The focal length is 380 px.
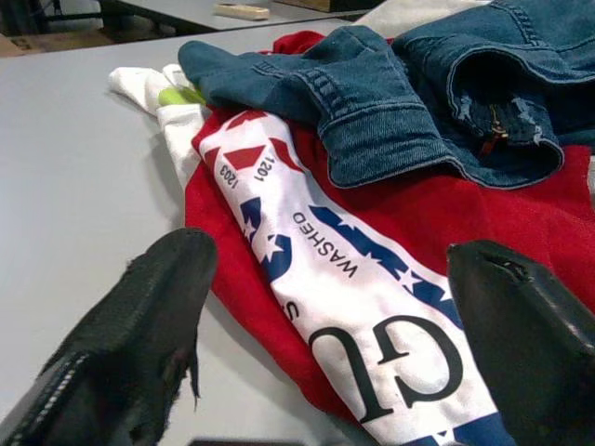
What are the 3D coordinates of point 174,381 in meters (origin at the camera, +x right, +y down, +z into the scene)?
(-0.025, 0.032, 0.075)

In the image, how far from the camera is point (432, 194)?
0.179 meters

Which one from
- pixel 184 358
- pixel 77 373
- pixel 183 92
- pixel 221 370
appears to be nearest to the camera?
pixel 77 373

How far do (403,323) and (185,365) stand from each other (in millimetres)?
101

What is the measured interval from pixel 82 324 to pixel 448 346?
131 millimetres

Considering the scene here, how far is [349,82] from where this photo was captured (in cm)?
18.5

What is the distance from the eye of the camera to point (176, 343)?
0.074 metres

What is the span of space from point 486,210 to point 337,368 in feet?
0.318

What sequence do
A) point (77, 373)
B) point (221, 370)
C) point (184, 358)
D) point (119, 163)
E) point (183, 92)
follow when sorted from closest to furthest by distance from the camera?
point (77, 373) → point (184, 358) → point (221, 370) → point (119, 163) → point (183, 92)

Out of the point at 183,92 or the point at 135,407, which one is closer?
the point at 135,407

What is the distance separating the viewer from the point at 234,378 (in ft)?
0.517

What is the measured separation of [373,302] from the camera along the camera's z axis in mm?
163

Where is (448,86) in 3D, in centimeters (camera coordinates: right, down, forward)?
(8.0, -7.4, 20.1)

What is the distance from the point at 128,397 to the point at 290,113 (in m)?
0.175

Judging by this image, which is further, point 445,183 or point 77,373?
point 445,183

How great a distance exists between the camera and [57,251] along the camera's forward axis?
213 millimetres

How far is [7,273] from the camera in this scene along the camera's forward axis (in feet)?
0.648

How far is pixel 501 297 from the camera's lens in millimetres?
75

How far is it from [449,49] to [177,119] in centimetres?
19.1

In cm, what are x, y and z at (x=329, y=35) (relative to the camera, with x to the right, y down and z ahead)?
(1.9, -12.3, 24.3)

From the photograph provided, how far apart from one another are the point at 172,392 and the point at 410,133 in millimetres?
145

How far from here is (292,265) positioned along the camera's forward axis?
0.570 feet

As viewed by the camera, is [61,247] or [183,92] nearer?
[61,247]
